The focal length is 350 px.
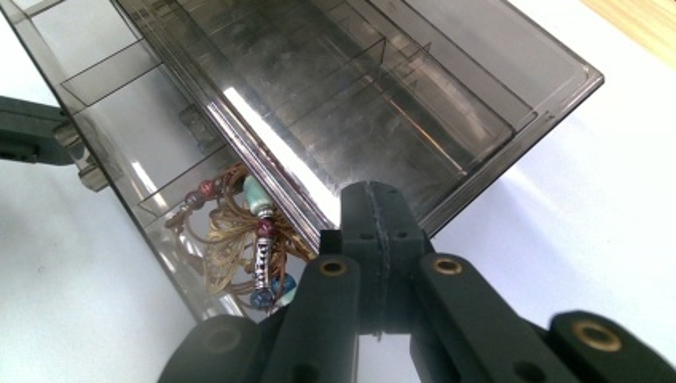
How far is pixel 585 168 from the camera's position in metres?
0.232

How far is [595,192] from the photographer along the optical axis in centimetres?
22.6

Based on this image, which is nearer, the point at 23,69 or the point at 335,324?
the point at 335,324

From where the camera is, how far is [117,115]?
0.814ft

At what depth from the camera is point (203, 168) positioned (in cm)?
23.2

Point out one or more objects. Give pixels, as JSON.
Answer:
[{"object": "lid", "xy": [381, 88]}]

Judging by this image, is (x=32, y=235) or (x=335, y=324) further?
(x=32, y=235)

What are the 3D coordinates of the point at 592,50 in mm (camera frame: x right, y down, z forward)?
(197, -109, 265)

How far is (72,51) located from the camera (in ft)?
0.879

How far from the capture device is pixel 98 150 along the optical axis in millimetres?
162

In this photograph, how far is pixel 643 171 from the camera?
0.756ft

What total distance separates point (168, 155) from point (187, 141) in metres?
0.016

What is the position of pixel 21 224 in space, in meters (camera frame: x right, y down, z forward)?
(-0.204, 0.021, 0.222)

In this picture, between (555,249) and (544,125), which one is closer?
(544,125)

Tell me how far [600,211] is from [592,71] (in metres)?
0.120

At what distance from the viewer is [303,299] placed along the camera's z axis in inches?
2.48

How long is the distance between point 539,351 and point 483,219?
0.183 metres

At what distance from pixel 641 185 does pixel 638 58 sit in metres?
0.107
